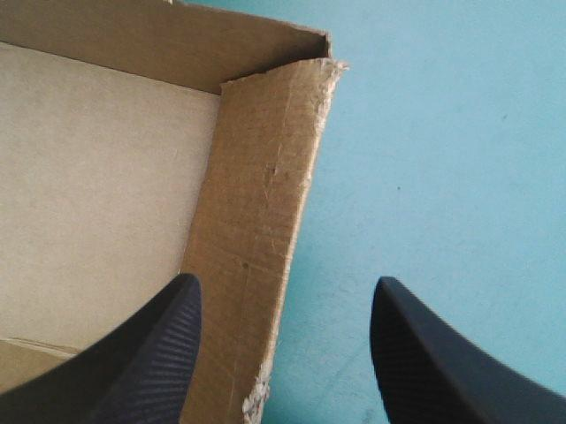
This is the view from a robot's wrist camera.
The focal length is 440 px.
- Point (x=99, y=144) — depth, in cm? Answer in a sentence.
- From the viewpoint of this photo, point (x=99, y=144) is 27.6 centimetres away.
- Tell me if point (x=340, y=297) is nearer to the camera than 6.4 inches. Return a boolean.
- False
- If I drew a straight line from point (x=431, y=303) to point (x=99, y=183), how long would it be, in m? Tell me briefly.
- Straight-line distance, point (x=431, y=303) to point (x=99, y=183): 0.223 metres.
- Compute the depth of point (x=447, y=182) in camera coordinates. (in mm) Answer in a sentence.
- Point (x=447, y=182) lies at roughly 288 millimetres from the camera.
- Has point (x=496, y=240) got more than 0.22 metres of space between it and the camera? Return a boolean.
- True
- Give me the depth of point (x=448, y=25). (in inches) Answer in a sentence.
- From the viewpoint of this photo, point (x=448, y=25) is 11.6 inches away.
